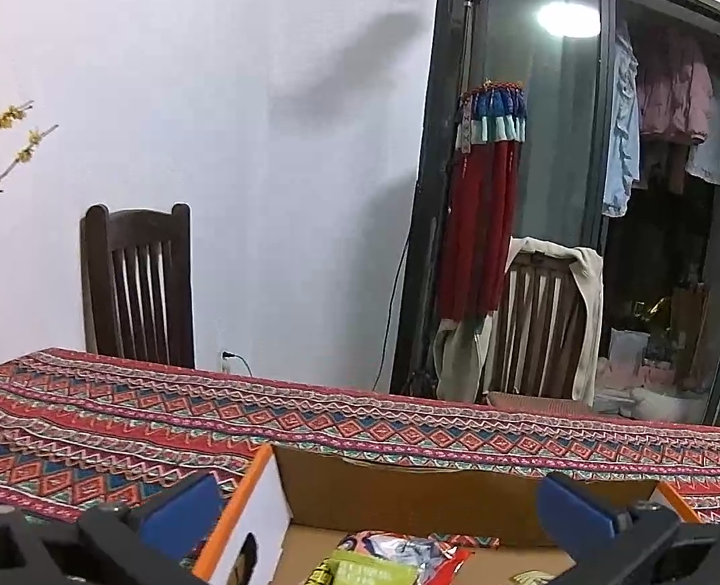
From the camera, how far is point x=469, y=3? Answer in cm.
Looks like 152.6cm.
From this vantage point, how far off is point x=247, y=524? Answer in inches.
Roughly 11.2in.
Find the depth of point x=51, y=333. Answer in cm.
About 73.8cm.
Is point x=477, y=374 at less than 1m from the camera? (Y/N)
N.
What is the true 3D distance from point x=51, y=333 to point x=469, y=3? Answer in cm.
Somewhere around 160.7cm.
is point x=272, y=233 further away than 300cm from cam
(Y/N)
N.
